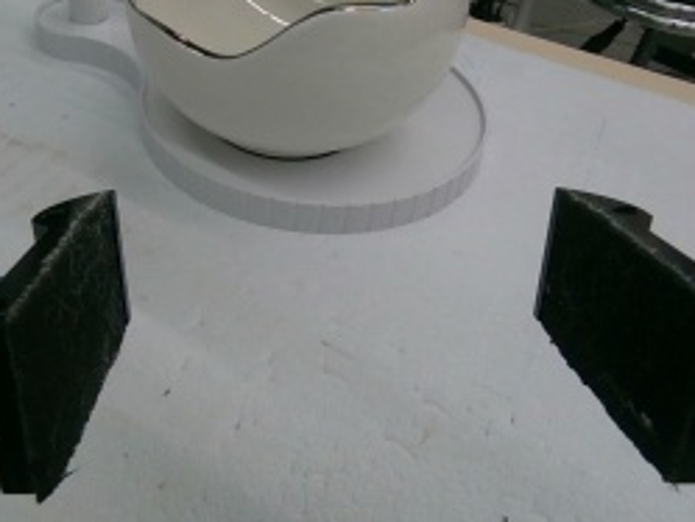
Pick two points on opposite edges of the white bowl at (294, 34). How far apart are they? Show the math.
Actual span ≈ 11.7 cm
Edges: (135, 43), (456, 43)
Span in pixels = 456 - 135 = 321 px
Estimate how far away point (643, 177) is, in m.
0.290
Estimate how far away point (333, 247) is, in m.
0.242
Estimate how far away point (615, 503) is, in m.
0.176
